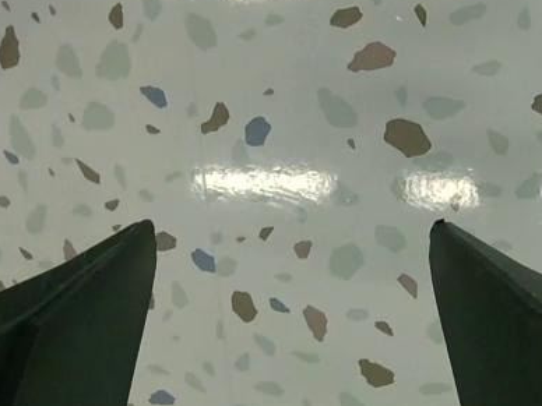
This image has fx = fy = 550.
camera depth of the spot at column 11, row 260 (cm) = 35.6
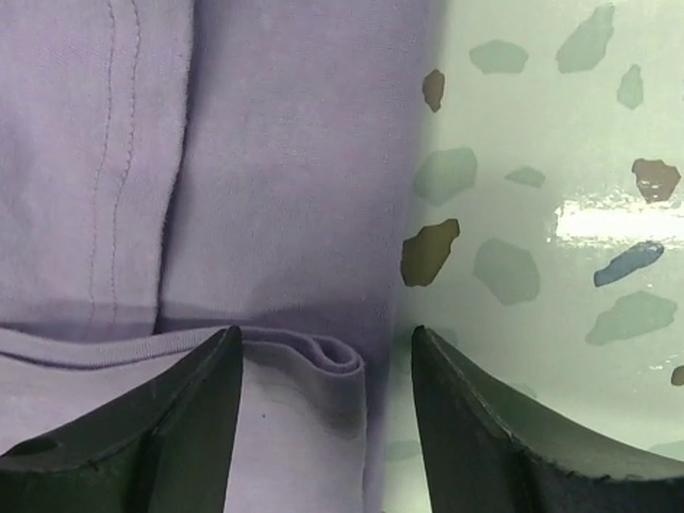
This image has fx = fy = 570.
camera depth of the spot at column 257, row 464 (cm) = 17.5
